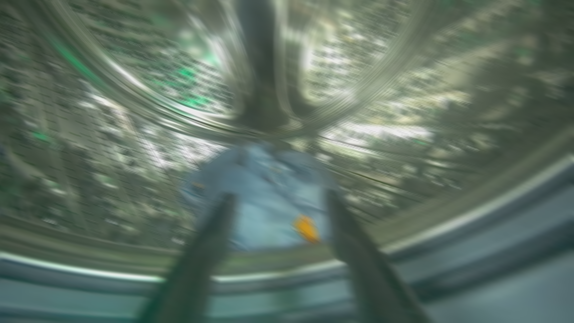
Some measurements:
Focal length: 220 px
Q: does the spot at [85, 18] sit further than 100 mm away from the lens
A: Yes
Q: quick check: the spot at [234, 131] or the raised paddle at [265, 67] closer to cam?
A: The raised paddle at [265, 67]
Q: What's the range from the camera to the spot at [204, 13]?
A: Approximately 253 mm
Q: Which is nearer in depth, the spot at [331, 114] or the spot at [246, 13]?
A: The spot at [246, 13]
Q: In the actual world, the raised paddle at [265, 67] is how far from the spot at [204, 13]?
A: Approximately 95 mm
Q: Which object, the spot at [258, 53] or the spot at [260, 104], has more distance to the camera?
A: The spot at [260, 104]
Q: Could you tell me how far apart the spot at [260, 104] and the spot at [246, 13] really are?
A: Approximately 125 mm
